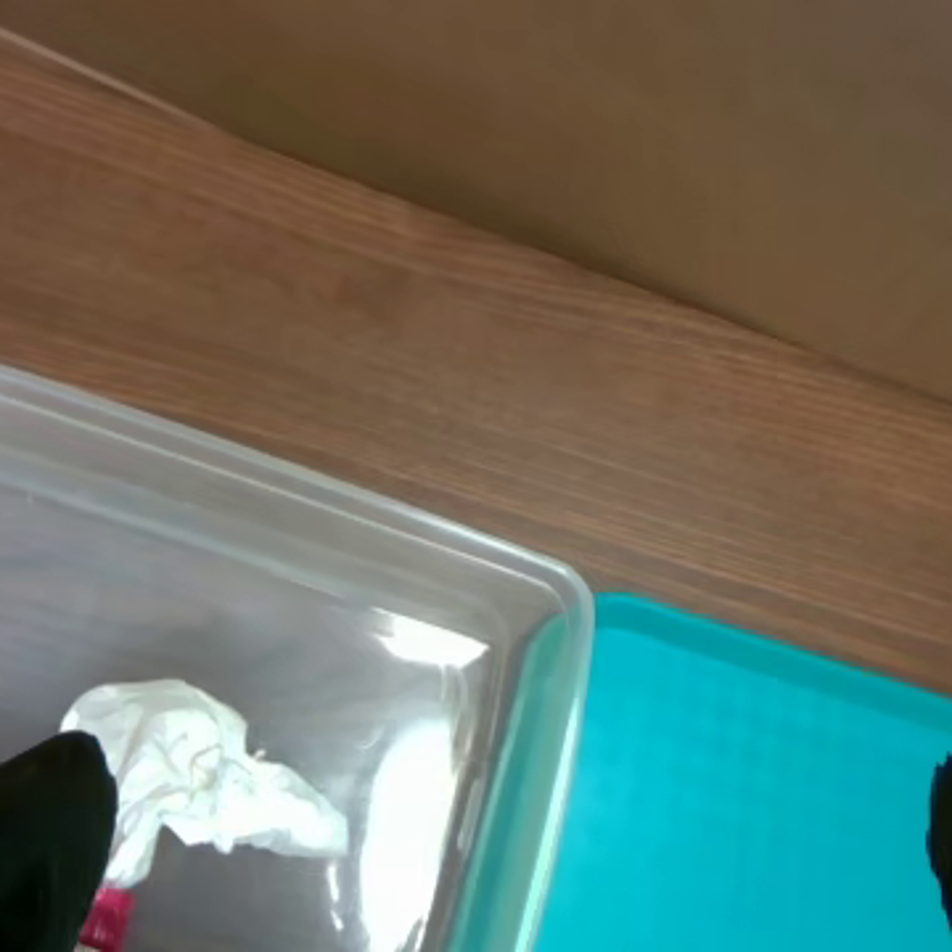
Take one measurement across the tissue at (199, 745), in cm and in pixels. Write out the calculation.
Real size ≈ 5.9 cm
Endpoints: (192, 687), (213, 847)
Size in pixels = sqrt((213 - 192)^2 + (847 - 687)^2) = 161 px
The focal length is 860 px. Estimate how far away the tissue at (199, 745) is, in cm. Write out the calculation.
Depth = focal length * real size / size in pixels = 860 * 5.9 / 161 = 31.5 cm
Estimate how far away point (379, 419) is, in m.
0.44
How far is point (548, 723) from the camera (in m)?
0.32
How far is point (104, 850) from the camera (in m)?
0.10
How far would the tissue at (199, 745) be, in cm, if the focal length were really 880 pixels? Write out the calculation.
Depth = focal length * real size / size in pixels = 880 * 5.9 / 161 = 32.2 cm
